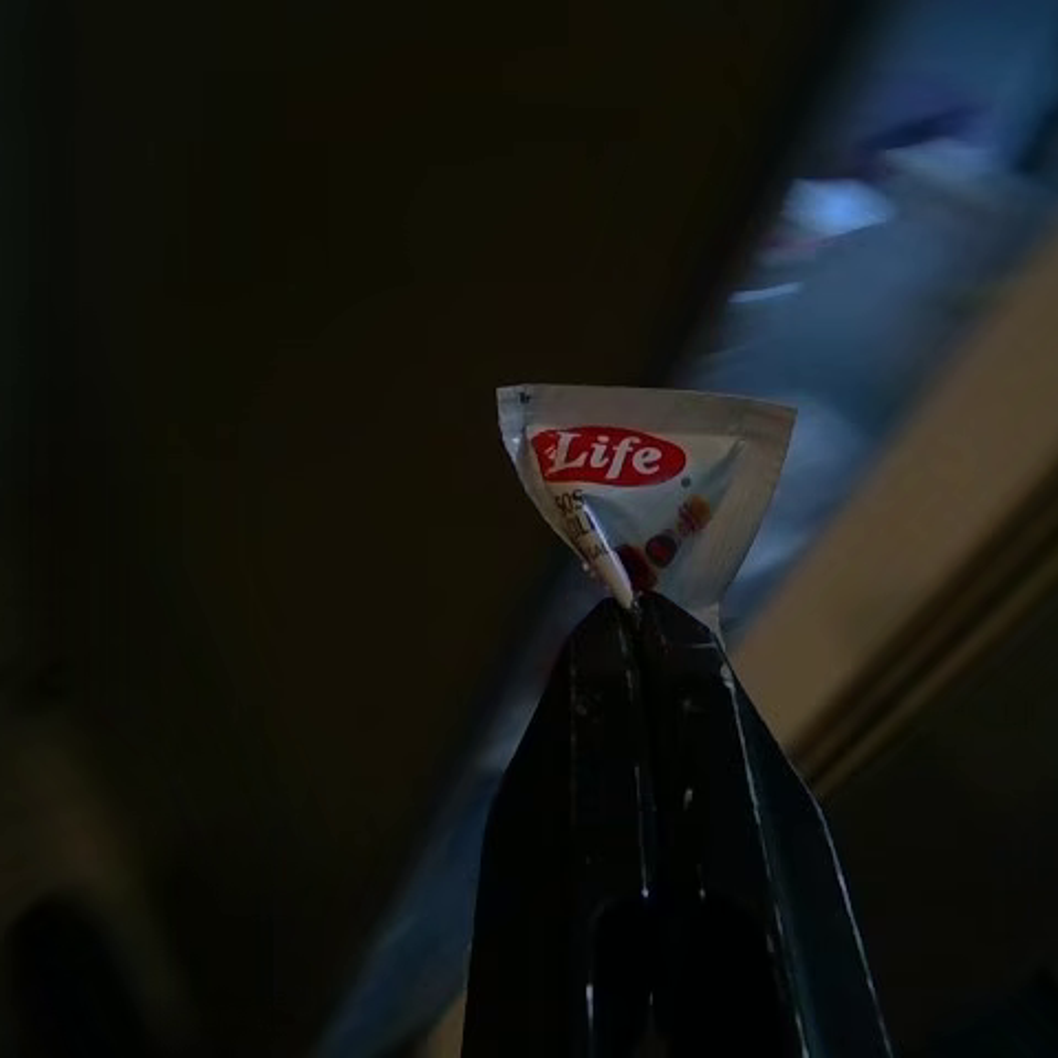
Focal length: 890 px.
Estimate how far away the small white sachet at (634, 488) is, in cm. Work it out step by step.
Physical size ≈ 3.4 cm
Endpoints: (511, 457), (763, 521)
Apparent size = √((763 − 511)² + (521 − 457)²) = 260 px
Distance from the camera = focal length × physical size / apparent size = 890 × 3.4 / 260 = 11.6 cm
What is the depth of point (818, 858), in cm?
6.9
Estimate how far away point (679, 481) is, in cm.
11.2
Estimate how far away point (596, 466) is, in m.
0.108
